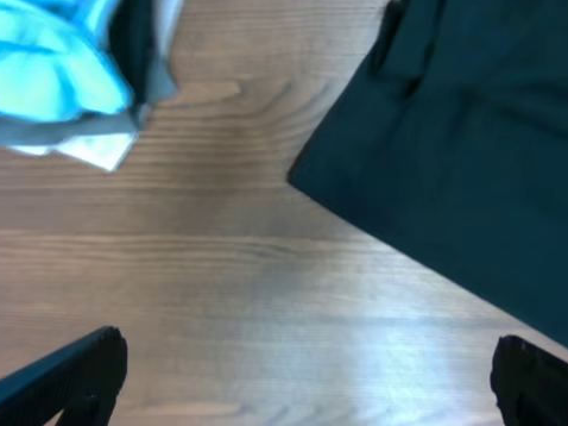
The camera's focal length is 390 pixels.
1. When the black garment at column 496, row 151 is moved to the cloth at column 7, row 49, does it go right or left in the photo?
left
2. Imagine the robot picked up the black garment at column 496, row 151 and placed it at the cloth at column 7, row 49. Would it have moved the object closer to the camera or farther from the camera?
closer
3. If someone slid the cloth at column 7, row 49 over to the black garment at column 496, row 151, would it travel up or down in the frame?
down
